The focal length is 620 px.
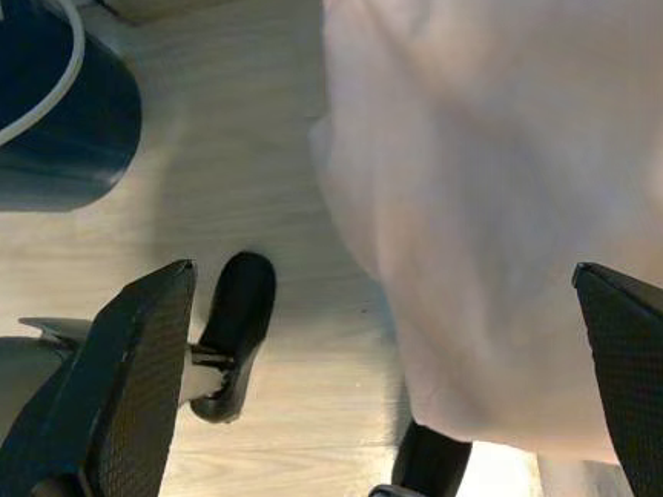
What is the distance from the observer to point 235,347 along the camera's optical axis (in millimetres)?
674

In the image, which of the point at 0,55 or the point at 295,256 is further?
the point at 295,256

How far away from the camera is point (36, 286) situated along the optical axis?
775 mm

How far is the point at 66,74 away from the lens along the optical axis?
23.20 inches

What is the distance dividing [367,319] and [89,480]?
0.603 metres

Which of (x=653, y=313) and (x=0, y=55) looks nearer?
(x=653, y=313)

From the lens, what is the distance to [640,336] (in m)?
0.091

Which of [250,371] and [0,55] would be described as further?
[250,371]

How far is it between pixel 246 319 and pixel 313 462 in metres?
0.168

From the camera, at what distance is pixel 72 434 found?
0.070 m

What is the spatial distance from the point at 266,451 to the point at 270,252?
8.54 inches

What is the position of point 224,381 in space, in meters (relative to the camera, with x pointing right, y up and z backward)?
(-0.113, -0.140, -0.670)

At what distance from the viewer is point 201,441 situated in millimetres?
712

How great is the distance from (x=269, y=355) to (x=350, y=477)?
6.08 inches

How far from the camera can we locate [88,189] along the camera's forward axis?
73.3cm

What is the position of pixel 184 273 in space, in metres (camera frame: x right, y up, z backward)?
(-0.024, -0.004, -0.104)

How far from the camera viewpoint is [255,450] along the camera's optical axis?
2.285 feet
